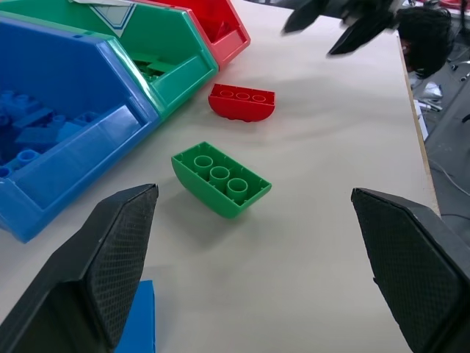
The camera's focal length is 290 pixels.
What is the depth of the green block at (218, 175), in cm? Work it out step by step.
Real size ≈ 3.5 cm
Edge pixels: (202, 202), (230, 158)
Apparent size = √((230 - 202)² + (202 - 158)²) = 52 px
Distance = focal length · real size / apparent size = 290 · 3.5 / 52 = 19.5 cm
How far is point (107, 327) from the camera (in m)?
0.063
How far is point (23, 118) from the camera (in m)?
0.231
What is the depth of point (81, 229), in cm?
6.7
